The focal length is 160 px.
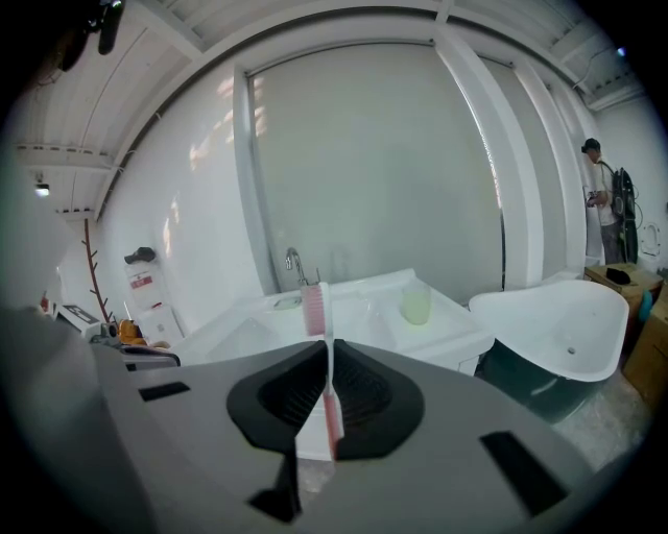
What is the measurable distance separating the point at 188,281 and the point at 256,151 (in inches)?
39.09

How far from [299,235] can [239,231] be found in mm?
322

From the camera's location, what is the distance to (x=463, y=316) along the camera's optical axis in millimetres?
333

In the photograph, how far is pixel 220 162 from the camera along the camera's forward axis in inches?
27.23

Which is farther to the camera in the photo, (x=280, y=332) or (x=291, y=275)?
(x=291, y=275)

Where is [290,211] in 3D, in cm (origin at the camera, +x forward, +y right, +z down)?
(85.4, -25.3, -30.4)

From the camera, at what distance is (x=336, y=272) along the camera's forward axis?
0.880 m

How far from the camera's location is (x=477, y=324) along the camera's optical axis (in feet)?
0.922

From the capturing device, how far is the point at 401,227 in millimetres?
794

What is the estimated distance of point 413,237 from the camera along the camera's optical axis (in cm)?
79.3

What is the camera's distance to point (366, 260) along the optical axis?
2.778 ft

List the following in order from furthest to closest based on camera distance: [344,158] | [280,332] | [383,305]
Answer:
[344,158]
[280,332]
[383,305]

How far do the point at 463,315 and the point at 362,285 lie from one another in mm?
441

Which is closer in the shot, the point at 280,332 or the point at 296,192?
the point at 280,332

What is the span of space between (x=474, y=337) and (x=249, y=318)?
2.682 feet

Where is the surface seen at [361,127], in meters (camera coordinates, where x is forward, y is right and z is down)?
(0.720, 0.150, -0.774)

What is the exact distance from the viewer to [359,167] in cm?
76.6
